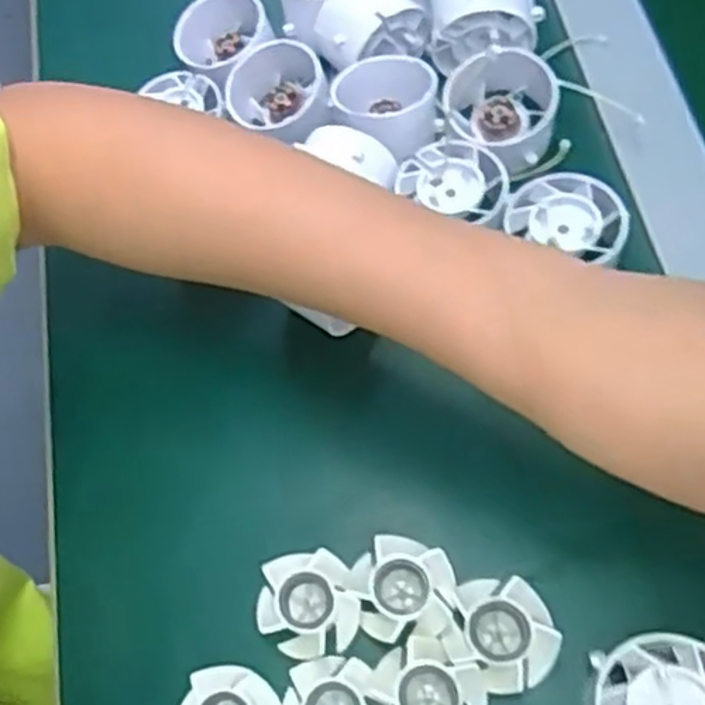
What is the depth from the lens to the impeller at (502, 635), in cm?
33.4
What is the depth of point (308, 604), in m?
0.345
